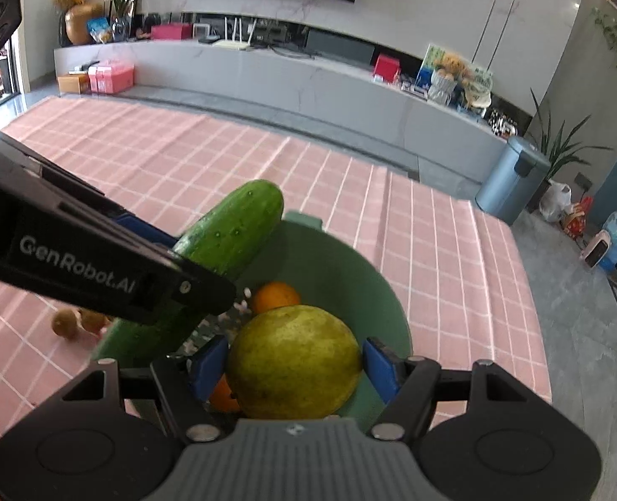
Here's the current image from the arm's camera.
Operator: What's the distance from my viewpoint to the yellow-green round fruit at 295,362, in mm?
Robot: 117 mm
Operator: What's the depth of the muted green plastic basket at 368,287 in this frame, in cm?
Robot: 24.9 cm
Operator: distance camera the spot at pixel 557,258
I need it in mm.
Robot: 1324 mm
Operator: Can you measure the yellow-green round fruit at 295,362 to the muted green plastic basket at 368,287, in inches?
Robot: 5.6 in
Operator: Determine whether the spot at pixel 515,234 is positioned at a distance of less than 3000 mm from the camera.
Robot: yes
